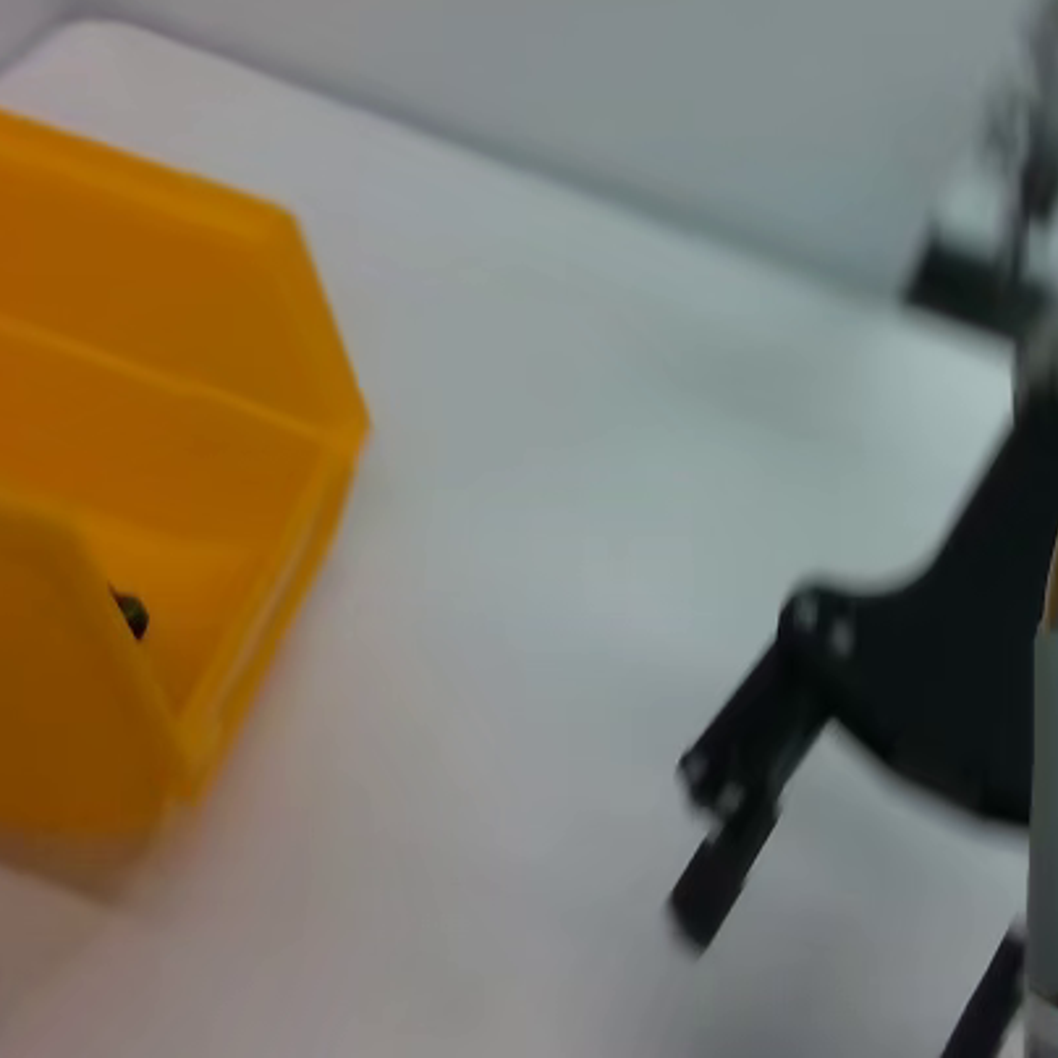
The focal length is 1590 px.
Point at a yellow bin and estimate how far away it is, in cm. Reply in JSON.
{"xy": [108, 401], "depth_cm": 45.9}
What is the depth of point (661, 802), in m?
0.483
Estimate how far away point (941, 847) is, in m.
0.512
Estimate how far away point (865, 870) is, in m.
0.492
